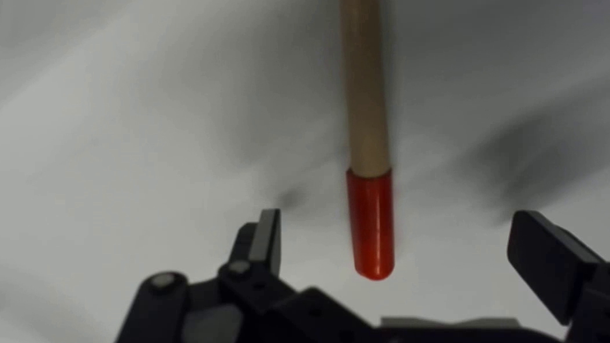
<question>Is the spot at (225, 301) or is the spot at (285, 138) the farther one from the camera?</question>
<answer>The spot at (285, 138)</answer>
<question>Guess how far the spot at (466, 243) is from the lens. Measure in inches. No need to be exact.</question>
<answer>Around 7 inches</answer>
<question>Okay, the spot at (199, 337) versus the spot at (111, 82): which one's closer to the camera?</question>
<answer>The spot at (199, 337)</answer>
<question>How far does the camera sit from the spot at (593, 222), in inches? No need to be exact.</question>
<answer>Around 7 inches</answer>
<question>If I'm looking through this camera, how far away is the spot at (379, 245), in inches? No need to be exact.</question>
<answer>Around 7 inches</answer>
